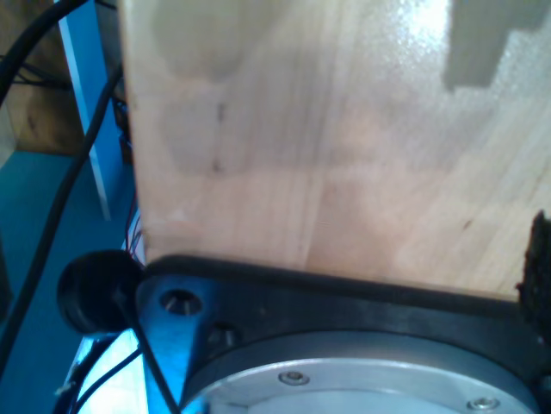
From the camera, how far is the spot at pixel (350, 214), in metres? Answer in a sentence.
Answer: In camera coordinates, the spot at pixel (350, 214) has a depth of 0.115 metres.
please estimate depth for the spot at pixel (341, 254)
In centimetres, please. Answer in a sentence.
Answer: The distance from the camera to the spot at pixel (341, 254) is 12.4 centimetres.
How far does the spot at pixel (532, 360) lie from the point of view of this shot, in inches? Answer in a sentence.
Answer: The estimated depth of the spot at pixel (532, 360) from the camera is 5.4 inches.
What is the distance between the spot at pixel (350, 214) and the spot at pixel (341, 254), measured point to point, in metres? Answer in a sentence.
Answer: The spot at pixel (341, 254) lies at a distance from the spot at pixel (350, 214) of about 0.013 metres.
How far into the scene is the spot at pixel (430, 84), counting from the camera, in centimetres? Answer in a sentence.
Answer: The z-distance from the camera to the spot at pixel (430, 84) is 9.2 centimetres.
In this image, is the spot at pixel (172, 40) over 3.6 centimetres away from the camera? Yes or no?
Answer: Yes
